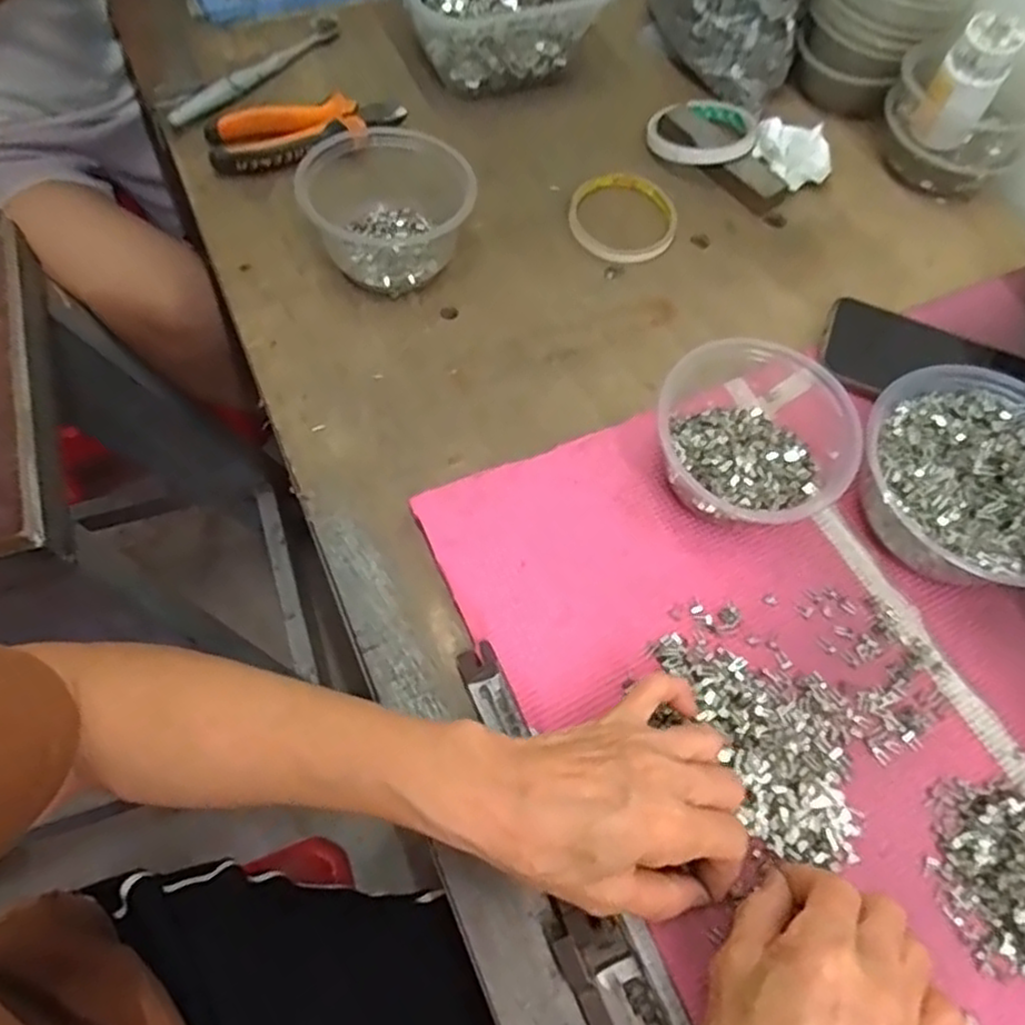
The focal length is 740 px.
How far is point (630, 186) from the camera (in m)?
0.57
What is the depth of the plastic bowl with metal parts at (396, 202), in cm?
52.3
